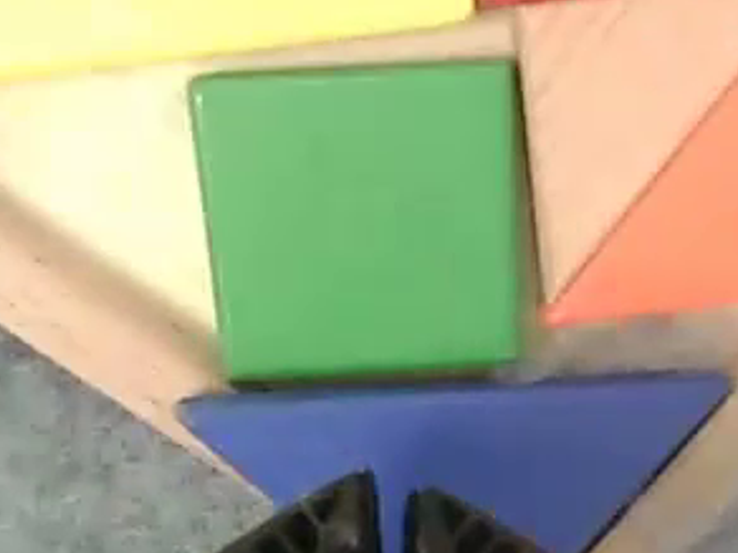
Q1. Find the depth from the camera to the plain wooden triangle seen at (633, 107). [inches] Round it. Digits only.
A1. 5

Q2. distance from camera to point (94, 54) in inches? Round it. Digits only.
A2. 5

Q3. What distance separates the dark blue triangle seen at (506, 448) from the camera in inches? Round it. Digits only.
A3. 5

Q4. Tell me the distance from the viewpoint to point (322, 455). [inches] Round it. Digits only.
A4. 5

